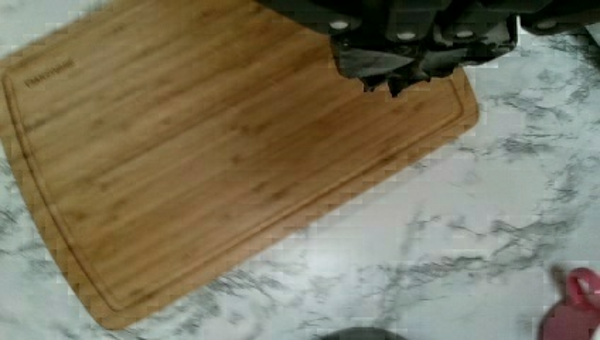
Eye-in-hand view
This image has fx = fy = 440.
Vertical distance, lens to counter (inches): 16.7
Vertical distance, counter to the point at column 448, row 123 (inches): 0.6
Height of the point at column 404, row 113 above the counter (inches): 0.6
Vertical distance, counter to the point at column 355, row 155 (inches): 0.6
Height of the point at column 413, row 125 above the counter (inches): 0.6
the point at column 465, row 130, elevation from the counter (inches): 0.6
